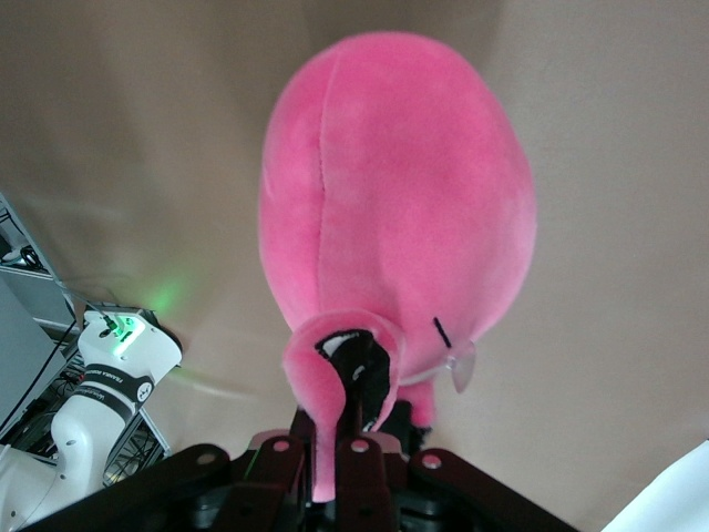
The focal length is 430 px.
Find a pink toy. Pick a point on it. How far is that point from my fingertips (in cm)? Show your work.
Where the fingertips would meet: pixel (330, 433), depth ~ 16.4 cm
Pink toy: pixel (397, 224), depth ~ 16.8 cm
Ahead = object depth - fingertip depth = 16.8 - 16.4 = 0.4 cm
Right of the fingertips ~ 2.6 cm
Down from the fingertips ~ -8.0 cm
Total distance = sqrt(ahead**2 + right**2 + down**2) = sqrt(0.4**2 + 2.6**2 + (-8.0)**2) = 8.4 cm
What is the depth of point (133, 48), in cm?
47.8
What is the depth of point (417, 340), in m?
0.18
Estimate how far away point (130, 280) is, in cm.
80.0
